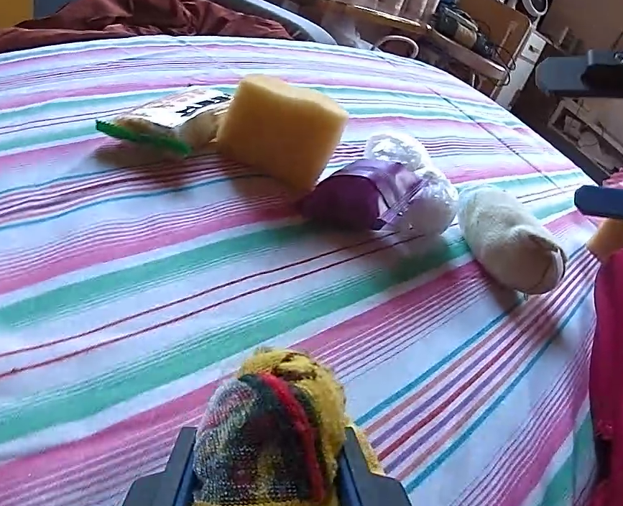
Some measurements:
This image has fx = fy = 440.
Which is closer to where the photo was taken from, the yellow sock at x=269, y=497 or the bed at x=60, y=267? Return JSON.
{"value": "yellow sock"}
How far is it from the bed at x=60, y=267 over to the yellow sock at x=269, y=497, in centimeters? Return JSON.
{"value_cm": 13.2}
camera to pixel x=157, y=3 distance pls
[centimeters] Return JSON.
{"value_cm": 57.4}
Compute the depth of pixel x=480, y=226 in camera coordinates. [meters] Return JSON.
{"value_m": 0.259}
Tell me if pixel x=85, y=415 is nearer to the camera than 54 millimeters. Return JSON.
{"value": false}
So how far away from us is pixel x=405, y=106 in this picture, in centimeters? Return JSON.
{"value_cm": 48.8}
